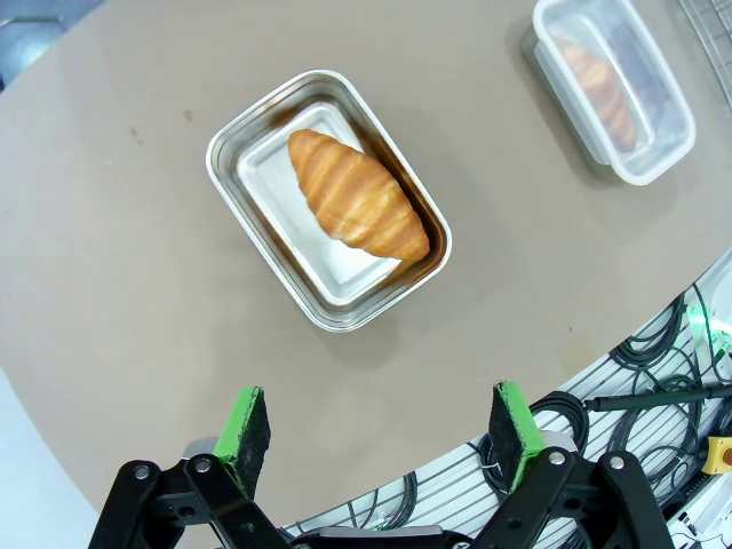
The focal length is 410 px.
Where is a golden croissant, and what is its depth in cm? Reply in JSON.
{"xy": [355, 197], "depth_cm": 31.0}
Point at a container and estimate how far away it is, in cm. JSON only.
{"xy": [341, 285], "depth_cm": 36.5}
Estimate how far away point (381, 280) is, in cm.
36.0
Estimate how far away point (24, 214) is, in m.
0.336
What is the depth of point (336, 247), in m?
0.360
